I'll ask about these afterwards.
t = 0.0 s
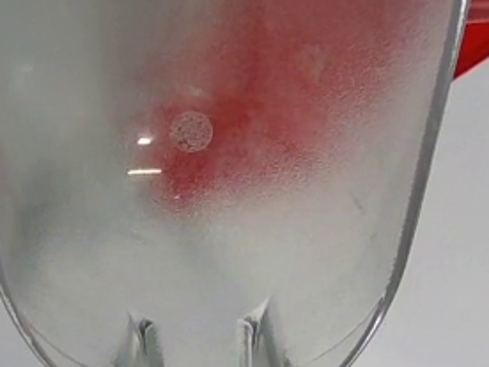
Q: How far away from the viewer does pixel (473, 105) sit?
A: 0.650 m
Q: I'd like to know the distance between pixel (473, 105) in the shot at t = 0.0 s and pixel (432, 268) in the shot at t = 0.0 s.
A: 0.162 m
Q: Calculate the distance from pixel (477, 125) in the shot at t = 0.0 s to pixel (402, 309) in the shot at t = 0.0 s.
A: 0.201 m
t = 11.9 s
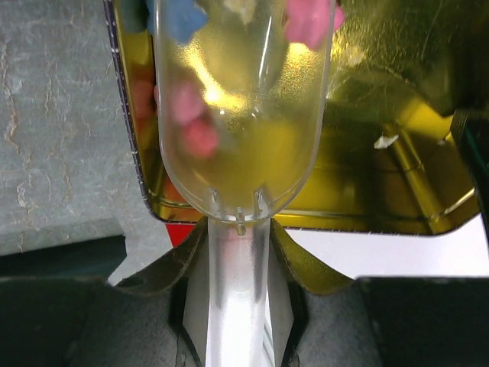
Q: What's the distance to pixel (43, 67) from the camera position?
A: 0.146 m
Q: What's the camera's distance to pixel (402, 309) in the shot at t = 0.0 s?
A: 0.721 m
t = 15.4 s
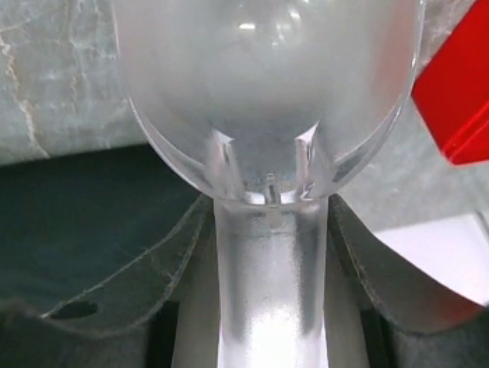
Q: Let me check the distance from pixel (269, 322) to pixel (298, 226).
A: 0.024 m
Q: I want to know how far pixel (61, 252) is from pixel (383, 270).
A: 0.319 m
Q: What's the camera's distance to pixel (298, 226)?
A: 0.121 m
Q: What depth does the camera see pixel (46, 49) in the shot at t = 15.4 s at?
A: 0.249 m
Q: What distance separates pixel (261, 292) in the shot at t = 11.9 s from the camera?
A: 0.127 m
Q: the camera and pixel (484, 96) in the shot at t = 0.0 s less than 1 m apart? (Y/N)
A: Y
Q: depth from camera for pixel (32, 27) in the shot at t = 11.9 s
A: 0.128 m
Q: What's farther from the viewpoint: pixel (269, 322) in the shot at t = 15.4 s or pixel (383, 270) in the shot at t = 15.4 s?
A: pixel (269, 322) in the shot at t = 15.4 s
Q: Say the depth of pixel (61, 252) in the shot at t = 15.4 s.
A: 0.374 m
